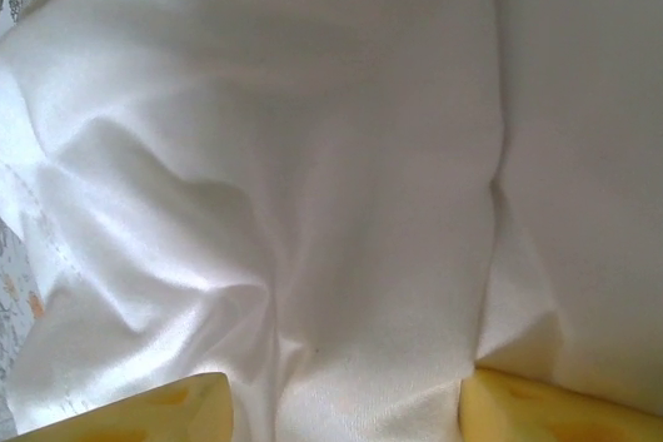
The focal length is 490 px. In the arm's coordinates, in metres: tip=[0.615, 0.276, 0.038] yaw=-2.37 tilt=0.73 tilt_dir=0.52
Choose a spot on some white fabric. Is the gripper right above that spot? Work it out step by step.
White fabric: at (234, 134)
Spot straight below the gripper: (348, 392)
Offset right in the image ≈ -0.033 m
Offset up in the image ≈ 0.046 m
Image right, in the arm's axes = (cos(yaw), sin(yaw)) = (cos(-2.37), sin(-2.37)) = (-0.717, -0.697)
Image up, in the arm's axes = (-sin(yaw), cos(yaw)) = (0.697, -0.717)
Move = offset right × image right + offset up × image up = -0.033 × (-0.717, -0.697) + 0.046 × (0.697, -0.717) = (0.056, -0.010) m
Goal = tip + move = (0.615, 0.276) + (0.056, -0.010) = (0.671, 0.266) m
Length of the move = √(0.056² + (-0.010)²) = 0.057 m
Lined up (within 0.02 m)? 0.057 ≥ 0.02, so no
